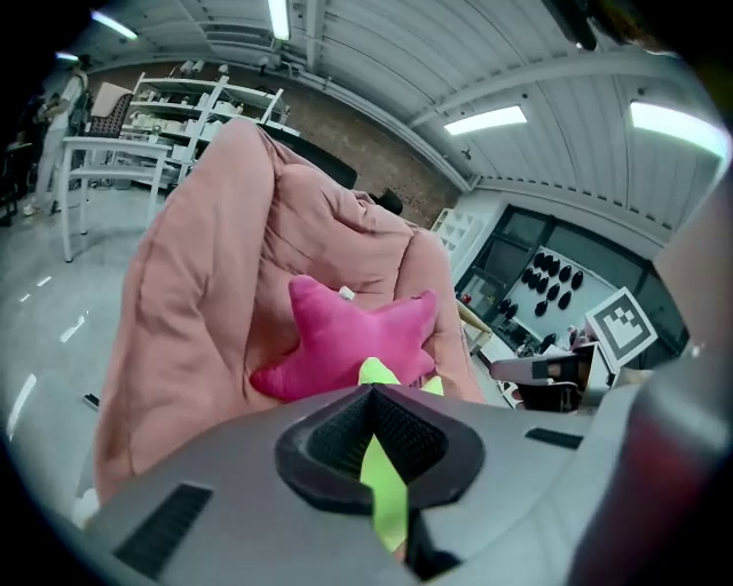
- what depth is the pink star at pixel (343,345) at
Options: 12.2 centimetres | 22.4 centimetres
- 22.4 centimetres
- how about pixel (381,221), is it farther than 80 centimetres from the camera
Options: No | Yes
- No
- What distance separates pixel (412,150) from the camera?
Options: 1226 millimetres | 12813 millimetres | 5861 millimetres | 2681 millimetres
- 2681 millimetres
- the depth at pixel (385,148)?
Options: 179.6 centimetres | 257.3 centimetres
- 257.3 centimetres
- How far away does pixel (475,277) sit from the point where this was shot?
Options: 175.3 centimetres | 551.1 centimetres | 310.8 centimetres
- 310.8 centimetres
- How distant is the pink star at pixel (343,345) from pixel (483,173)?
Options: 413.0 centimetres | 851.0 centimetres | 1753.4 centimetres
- 413.0 centimetres
